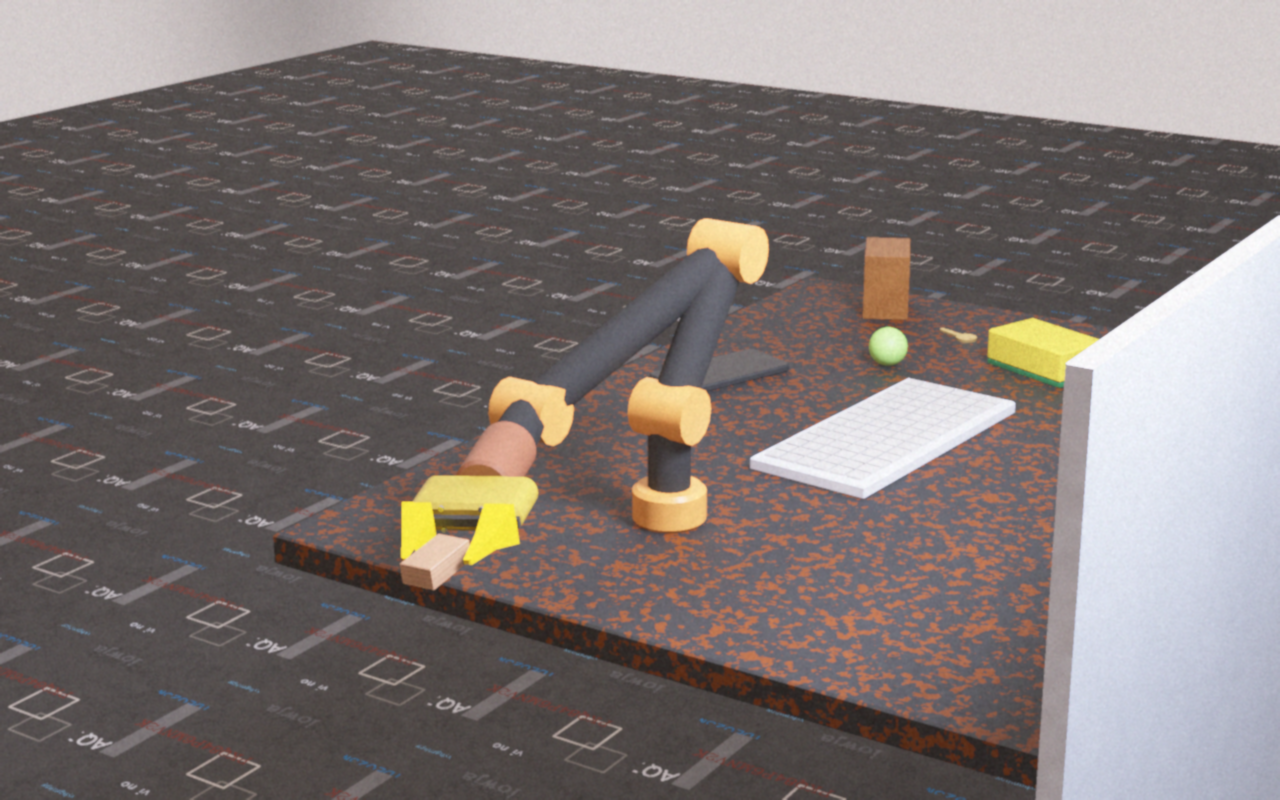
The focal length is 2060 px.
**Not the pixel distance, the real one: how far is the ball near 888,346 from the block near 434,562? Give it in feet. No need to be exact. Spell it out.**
three feet

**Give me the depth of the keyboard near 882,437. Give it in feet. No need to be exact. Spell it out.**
seven feet

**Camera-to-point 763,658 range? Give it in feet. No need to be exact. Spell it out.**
five feet

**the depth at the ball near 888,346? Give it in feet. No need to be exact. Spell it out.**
eight feet

